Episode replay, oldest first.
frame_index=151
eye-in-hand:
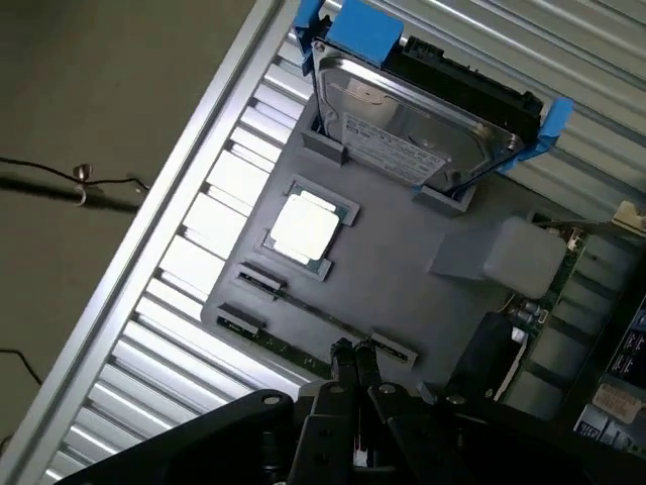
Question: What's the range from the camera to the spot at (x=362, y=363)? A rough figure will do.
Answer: It's roughly 14 centimetres from the lens.

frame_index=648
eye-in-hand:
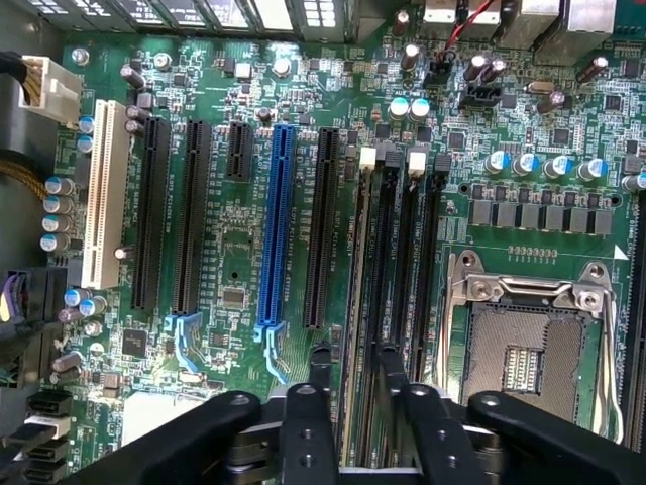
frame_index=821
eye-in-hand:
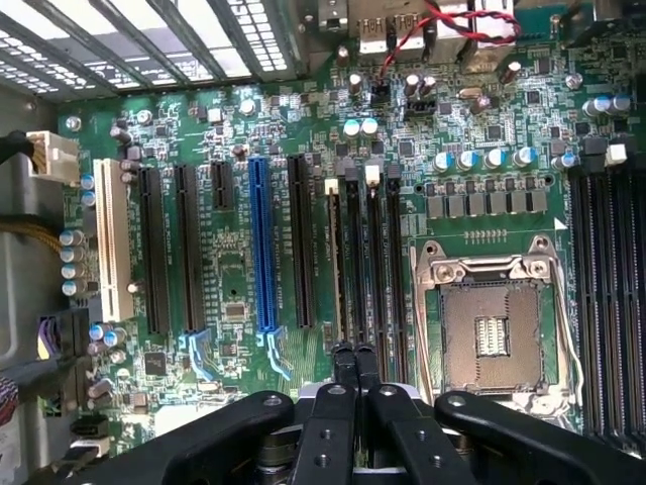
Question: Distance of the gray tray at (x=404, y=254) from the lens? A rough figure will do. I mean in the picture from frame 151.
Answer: Somewhere near 30 centimetres.

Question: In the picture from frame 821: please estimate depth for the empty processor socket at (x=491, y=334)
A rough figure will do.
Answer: The depth is 20 centimetres.

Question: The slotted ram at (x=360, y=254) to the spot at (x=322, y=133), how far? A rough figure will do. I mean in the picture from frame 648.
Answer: roughly 6 centimetres

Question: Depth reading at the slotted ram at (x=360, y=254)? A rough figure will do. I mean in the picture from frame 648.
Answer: About 18 centimetres from the camera.

